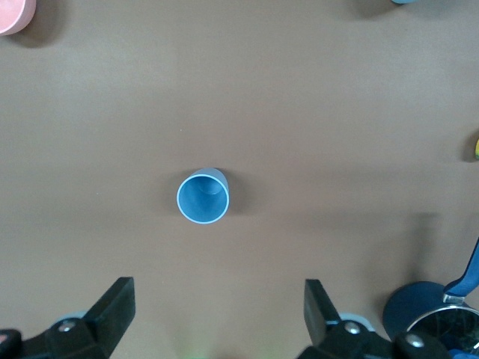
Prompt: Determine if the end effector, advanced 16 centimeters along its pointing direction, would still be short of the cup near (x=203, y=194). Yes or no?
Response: yes

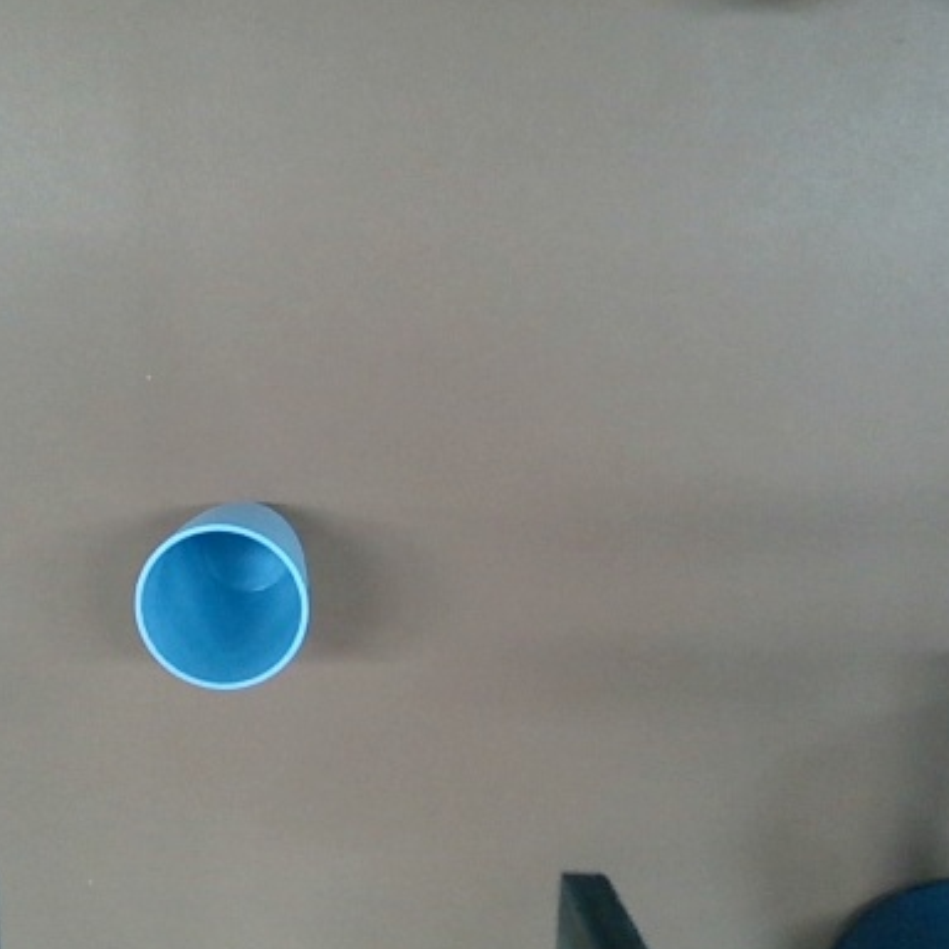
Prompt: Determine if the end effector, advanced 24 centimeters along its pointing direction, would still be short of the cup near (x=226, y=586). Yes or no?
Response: yes

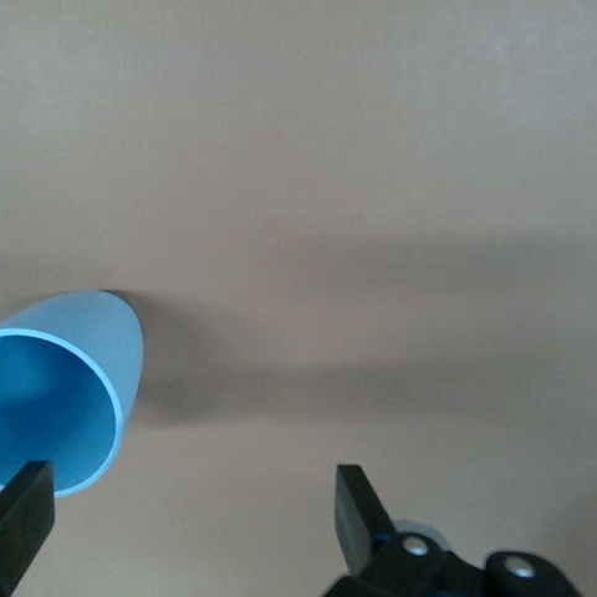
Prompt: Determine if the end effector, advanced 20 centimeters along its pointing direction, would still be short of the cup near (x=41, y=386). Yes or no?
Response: no

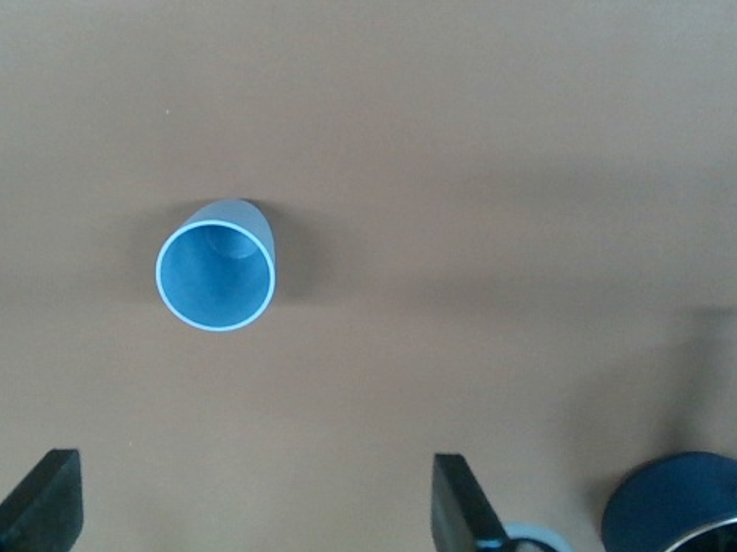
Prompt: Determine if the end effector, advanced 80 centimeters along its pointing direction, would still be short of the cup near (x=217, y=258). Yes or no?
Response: no

